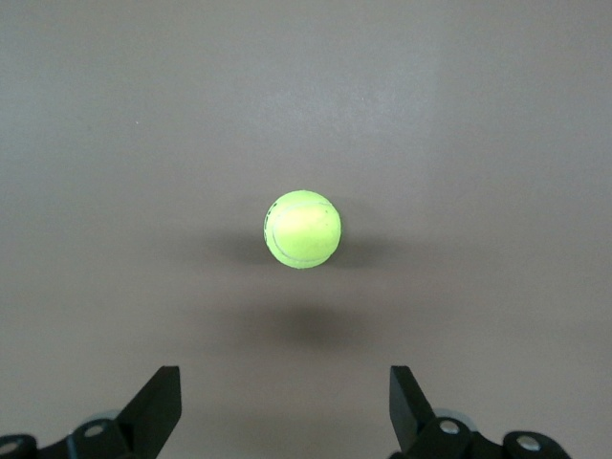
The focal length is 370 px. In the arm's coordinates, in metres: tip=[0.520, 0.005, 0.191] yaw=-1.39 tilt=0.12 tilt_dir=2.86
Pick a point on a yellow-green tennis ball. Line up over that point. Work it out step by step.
Yellow-green tennis ball: at (302, 227)
Spot straight below the gripper: (307, 268)
Error right in the image ~ -0.002 m
Error up in the image ~ 0.039 m
Image right, in the arm's axes = (cos(yaw), sin(yaw)) = (cos(-1.39), sin(-1.39)) = (0.180, -0.984)
Image up, in the arm's axes = (-sin(yaw), cos(yaw)) = (0.984, 0.180)
Move = error right * image right + error up * image up = -0.002 * (0.180, -0.984) + 0.039 * (0.984, 0.180) = (0.038, 0.009) m
Target = tip + move = (0.520, 0.005) + (0.038, 0.009) = (0.558, 0.014) m
Length of the move = sqrt(0.038**2 + 0.009**2) = 0.039 m
Lined up to begin with (within 0.02 m)? 0.039 >= 0.02, so no
